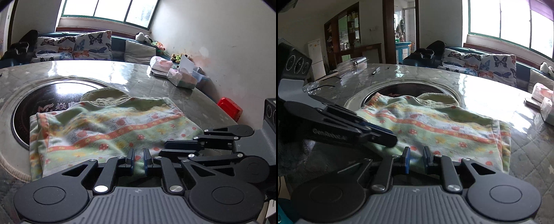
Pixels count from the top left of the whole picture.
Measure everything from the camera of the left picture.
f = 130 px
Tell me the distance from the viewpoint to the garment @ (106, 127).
0.190 metres.
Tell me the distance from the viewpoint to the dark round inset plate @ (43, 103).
0.216 metres.
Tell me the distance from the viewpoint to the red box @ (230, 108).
1.193 metres.
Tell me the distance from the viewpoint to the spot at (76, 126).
0.176 metres.
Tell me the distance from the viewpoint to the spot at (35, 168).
0.113 metres.
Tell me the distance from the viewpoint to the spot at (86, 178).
0.069 metres.
